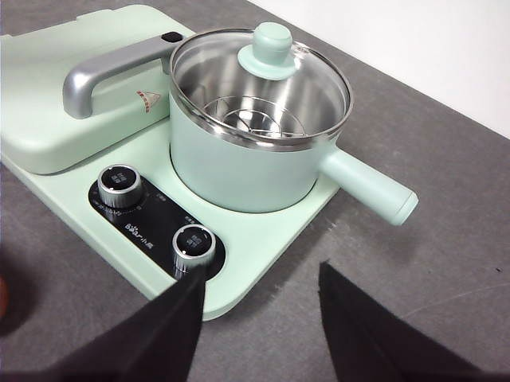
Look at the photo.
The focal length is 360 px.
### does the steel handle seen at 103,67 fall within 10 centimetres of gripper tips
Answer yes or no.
no

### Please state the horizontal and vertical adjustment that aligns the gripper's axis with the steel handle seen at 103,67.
left by 13.3 centimetres / up by 5.9 centimetres

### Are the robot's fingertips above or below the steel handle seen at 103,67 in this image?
below

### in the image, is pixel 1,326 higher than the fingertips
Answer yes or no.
no

